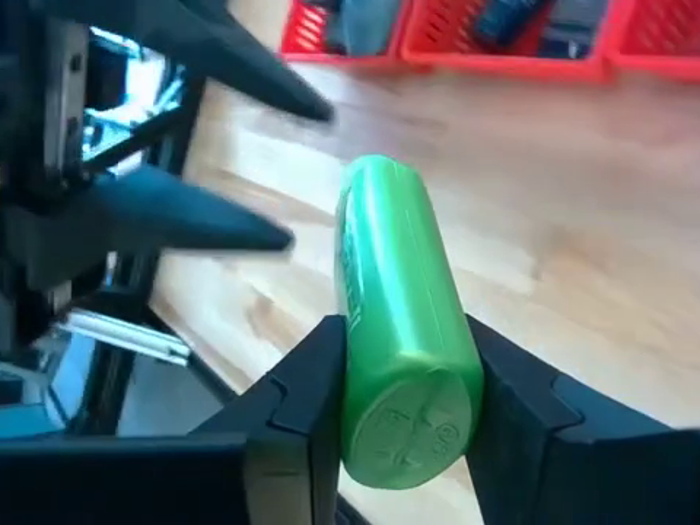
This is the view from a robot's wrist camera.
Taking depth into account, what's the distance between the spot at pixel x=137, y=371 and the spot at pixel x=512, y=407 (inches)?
Roughly 24.0 inches
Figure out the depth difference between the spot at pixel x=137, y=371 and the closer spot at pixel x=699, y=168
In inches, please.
Roughly 14.8 inches
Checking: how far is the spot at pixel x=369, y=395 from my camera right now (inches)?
Roughly 3.0 inches
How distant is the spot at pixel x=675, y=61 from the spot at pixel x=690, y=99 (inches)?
Roughly 2.4 inches
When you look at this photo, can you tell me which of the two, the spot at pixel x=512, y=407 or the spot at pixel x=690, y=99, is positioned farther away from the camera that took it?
The spot at pixel x=690, y=99
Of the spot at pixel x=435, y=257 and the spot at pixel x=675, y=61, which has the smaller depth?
The spot at pixel x=435, y=257
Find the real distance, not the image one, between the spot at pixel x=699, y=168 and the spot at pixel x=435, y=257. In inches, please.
Roughly 7.8 inches
